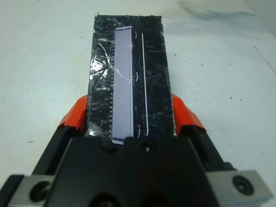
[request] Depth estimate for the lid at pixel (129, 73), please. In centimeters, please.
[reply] 10.4
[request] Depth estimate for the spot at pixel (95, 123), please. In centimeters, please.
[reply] 9.1
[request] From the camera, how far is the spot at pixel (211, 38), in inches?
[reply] 7.5
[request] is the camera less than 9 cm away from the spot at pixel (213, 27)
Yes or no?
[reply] no
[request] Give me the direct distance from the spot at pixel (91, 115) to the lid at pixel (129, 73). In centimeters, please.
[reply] 4.4
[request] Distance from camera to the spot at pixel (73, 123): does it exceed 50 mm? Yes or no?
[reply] yes
